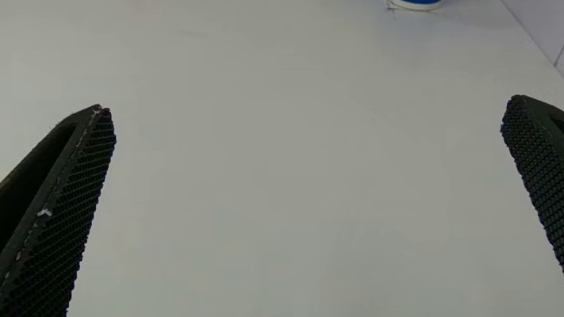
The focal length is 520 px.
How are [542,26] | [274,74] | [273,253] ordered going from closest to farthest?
[273,253]
[274,74]
[542,26]

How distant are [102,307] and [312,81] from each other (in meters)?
0.236

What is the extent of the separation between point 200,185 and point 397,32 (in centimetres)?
27.2

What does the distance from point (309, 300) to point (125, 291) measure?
8.7cm

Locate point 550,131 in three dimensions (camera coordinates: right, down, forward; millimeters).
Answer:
(56, -6, 109)

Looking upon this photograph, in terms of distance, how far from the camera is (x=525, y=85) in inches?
16.81

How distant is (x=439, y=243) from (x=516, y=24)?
335mm

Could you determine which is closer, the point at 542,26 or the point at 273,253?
the point at 273,253

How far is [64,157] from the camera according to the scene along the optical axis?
0.102 meters

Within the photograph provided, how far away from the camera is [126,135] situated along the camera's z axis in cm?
33.0

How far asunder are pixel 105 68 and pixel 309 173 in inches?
7.29

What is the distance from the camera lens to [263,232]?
0.279 metres

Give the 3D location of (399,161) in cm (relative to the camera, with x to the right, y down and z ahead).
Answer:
(7.5, 0.1, 33.7)

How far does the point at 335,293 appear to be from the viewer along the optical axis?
25.4 cm

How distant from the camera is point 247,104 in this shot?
14.56 inches

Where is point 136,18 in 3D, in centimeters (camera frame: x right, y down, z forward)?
(-13.1, -12.6, 45.7)

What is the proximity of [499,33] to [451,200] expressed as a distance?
0.264m

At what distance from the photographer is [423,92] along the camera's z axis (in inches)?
15.96

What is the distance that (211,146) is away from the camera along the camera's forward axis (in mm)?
330

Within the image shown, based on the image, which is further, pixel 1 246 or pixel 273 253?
pixel 273 253

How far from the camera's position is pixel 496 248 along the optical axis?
286 mm

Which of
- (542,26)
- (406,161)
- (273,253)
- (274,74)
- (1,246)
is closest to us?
(1,246)

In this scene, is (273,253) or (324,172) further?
(324,172)
